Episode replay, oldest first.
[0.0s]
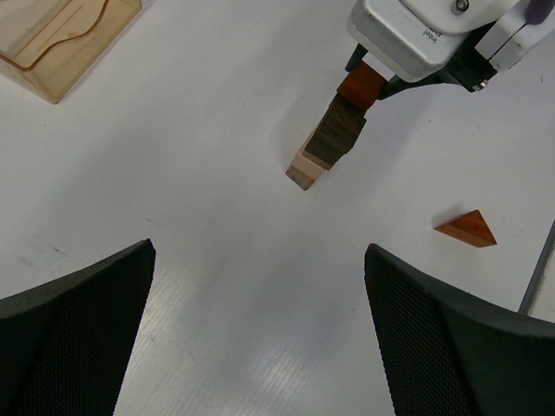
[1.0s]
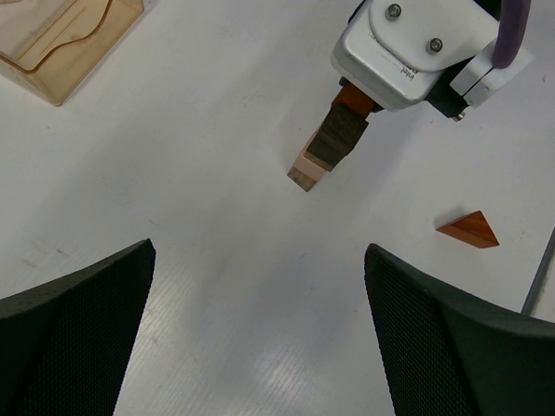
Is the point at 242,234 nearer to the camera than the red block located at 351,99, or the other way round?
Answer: The red block located at 351,99.
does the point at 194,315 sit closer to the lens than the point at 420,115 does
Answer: yes
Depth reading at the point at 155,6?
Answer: 41.7 cm from the camera.
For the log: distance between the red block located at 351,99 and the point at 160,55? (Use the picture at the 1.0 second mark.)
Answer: Roughly 23.7 cm in a straight line.
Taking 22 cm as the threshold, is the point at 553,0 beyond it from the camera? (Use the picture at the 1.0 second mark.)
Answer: yes
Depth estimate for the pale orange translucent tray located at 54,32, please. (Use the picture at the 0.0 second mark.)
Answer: The depth is 38.2 cm.
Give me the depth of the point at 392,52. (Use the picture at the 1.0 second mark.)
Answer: That's 13.7 cm.
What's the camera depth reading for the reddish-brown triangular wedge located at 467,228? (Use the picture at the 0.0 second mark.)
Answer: That's 39.0 cm.
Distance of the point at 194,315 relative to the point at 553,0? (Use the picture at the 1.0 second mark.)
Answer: Just about 66.6 cm.
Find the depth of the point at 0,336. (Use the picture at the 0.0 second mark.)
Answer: 6.6 cm or so.
